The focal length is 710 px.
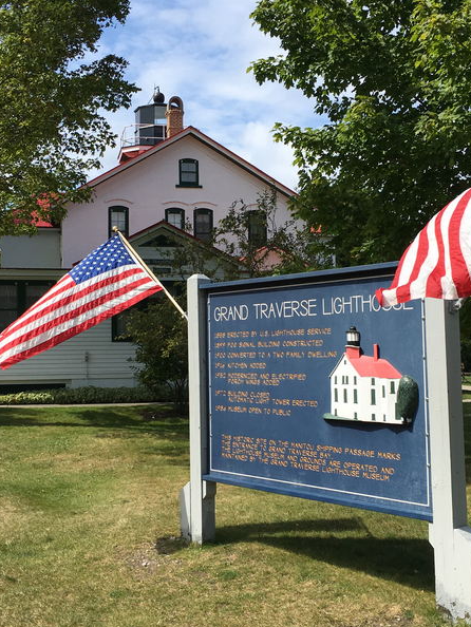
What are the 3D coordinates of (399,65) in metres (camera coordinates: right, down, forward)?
(2.42, -3.65, 10.49)

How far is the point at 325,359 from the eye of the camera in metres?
5.76

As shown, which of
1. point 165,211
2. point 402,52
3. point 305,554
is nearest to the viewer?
point 305,554

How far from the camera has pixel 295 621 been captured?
5034mm

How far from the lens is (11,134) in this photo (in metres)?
16.3

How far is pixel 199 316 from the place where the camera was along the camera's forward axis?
22.7 feet

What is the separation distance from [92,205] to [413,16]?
1983cm

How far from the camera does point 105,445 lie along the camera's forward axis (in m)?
13.4

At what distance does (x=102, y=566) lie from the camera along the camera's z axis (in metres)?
6.27

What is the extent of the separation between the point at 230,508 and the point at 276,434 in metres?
2.64

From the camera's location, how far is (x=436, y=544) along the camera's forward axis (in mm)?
5022

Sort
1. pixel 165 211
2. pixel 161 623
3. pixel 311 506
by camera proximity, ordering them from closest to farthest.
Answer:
1. pixel 161 623
2. pixel 311 506
3. pixel 165 211

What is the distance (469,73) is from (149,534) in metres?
6.65

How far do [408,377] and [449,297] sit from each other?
100cm

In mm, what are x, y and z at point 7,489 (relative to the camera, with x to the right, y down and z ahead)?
(-3024, 2337, 9346)

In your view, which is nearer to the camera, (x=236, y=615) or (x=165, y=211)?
(x=236, y=615)

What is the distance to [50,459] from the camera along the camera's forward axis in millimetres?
11774

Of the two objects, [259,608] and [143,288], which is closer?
[259,608]

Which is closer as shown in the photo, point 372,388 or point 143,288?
point 372,388

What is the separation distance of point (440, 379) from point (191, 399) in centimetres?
285

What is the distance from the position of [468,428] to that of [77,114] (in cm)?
1163

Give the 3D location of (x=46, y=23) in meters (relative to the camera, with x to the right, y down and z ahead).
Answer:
(-3.93, -6.04, 14.79)

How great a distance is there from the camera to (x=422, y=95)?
10.3m
